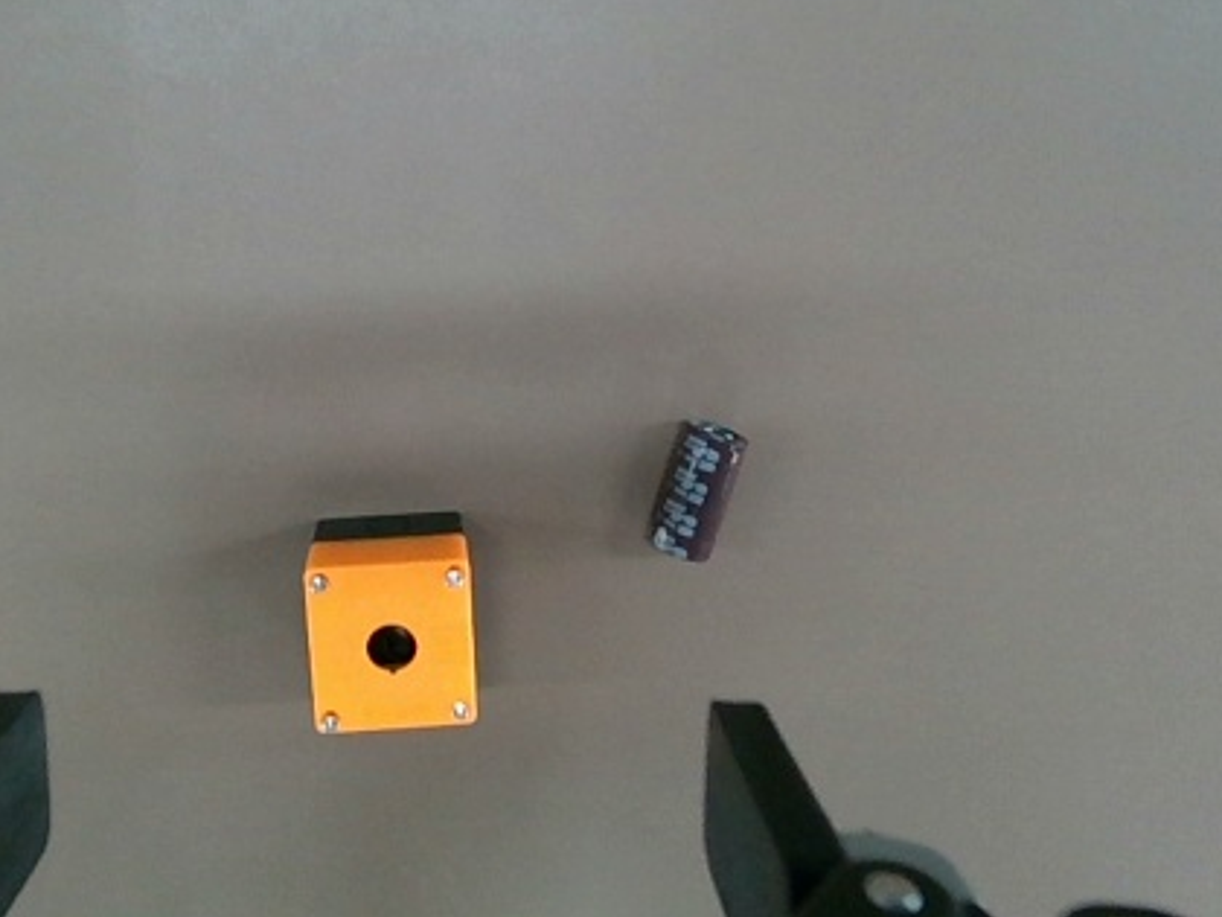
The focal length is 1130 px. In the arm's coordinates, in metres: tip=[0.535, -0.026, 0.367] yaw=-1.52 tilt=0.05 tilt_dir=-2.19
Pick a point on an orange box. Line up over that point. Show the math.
Orange box: at (391, 633)
Going straight down, the gripper lands at: (401, 332)
Offset right in the image: about -0.008 m
Offset up in the image: about -0.130 m
Image right, in the arm's axes = (cos(yaw), sin(yaw)) = (cos(-1.52), sin(-1.52)) = (0.051, -0.999)
Image up, in the arm's axes = (-sin(yaw), cos(yaw)) = (0.999, 0.051)
Move = offset right * image right + offset up * image up = -0.008 * (0.051, -0.999) + (-0.130) * (0.999, 0.051) = (-0.130, 0.001) m
Target = tip + move = (0.535, -0.026) + (-0.130, 0.001) = (0.405, -0.025) m
Length of the move = sqrt((-0.130)^2 + 0.001^2) = 0.130 m
Lined up to begin with (within 0.02 m)? 0.130 >= 0.02, so no
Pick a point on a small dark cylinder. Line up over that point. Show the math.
Small dark cylinder: at (696, 487)
Going straight down, the gripper lands at: (401, 332)
Offset right in the image: about 0.135 m
Offset up in the image: about -0.073 m
Image right, in the arm's axes = (cos(yaw), sin(yaw)) = (cos(-1.52), sin(-1.52)) = (0.051, -0.999)
Image up, in the arm's axes = (-sin(yaw), cos(yaw)) = (0.999, 0.051)
Move = offset right * image right + offset up * image up = 0.135 * (0.051, -0.999) + (-0.073) * (0.999, 0.051) = (-0.066, -0.139) m
Target = tip + move = (0.535, -0.026) + (-0.066, -0.139) = (0.469, -0.165) m
Length of the move = sqrt((-0.066)^2 + (-0.139)^2) = 0.154 m
Lined up to begin with (within 0.02 m)? 0.154 >= 0.02, so no
